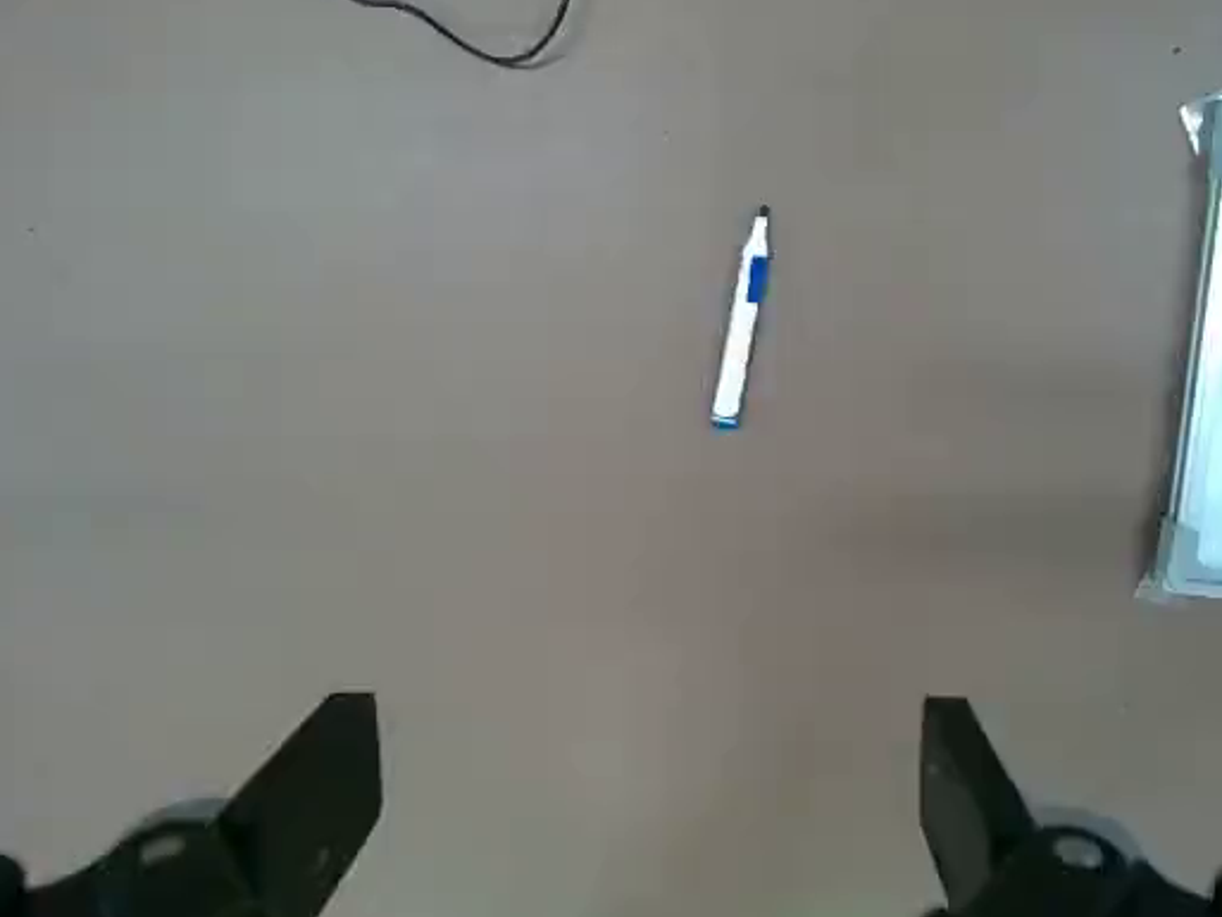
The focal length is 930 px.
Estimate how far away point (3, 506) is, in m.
0.621
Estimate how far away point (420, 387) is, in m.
0.590
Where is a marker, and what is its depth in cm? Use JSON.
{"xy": [756, 253], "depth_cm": 55.8}
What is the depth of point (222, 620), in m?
0.623
